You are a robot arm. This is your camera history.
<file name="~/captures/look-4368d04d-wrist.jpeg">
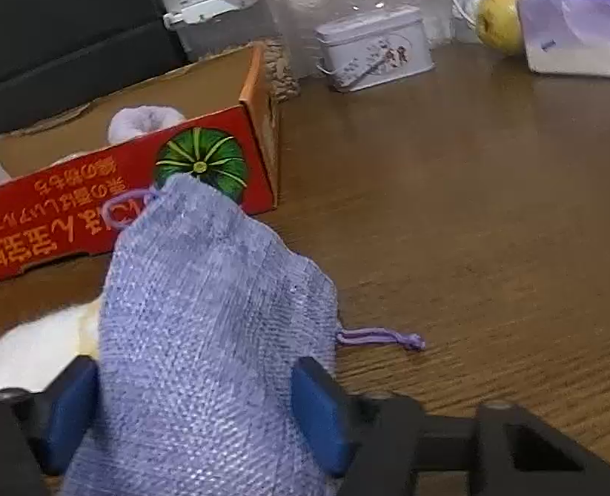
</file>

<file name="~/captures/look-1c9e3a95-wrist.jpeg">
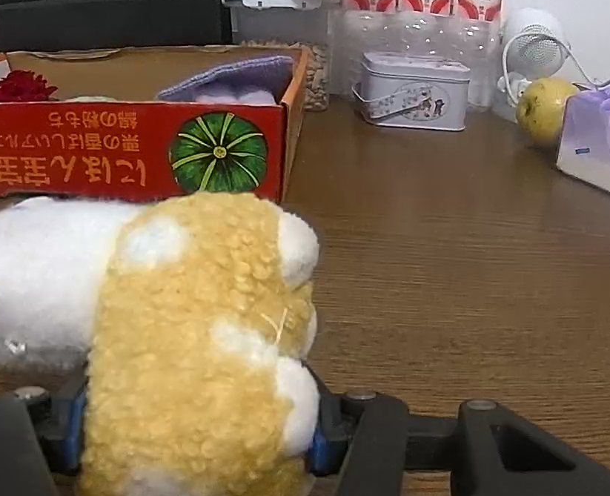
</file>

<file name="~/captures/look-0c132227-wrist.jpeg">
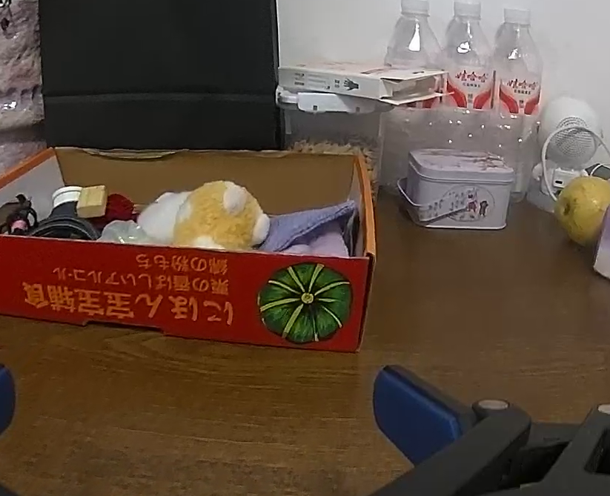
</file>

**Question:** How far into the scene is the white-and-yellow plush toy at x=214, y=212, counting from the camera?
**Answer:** 14.9 inches

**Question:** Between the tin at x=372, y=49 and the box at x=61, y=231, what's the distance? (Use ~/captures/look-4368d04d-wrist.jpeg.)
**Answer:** 13.1 inches

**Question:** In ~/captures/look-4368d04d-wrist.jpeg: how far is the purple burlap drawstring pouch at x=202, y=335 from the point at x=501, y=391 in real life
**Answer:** 4.3 inches

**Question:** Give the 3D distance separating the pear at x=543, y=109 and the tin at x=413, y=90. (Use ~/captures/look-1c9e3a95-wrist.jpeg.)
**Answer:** 5.0 inches

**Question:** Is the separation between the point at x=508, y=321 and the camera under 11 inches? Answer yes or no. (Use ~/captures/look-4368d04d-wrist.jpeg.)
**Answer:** Yes

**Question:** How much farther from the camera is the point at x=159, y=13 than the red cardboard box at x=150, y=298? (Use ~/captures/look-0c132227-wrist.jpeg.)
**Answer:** 5.8 inches

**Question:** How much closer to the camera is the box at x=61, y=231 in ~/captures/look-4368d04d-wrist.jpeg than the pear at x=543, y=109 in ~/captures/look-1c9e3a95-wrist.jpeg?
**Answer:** 5.1 inches

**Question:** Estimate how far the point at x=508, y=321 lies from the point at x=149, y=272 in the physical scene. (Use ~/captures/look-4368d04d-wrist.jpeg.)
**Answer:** 5.4 inches

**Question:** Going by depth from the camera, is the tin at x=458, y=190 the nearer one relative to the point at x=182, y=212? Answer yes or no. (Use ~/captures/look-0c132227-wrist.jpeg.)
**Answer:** No

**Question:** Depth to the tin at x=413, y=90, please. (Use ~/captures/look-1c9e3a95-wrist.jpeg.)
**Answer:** 19.9 inches

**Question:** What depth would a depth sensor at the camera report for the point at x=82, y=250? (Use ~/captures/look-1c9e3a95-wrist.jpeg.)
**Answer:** 5.1 inches

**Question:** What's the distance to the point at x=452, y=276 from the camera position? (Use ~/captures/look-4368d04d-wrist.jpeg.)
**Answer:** 9.4 inches

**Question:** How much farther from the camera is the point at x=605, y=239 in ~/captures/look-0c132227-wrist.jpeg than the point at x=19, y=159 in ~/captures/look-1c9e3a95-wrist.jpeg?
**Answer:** 5.1 inches

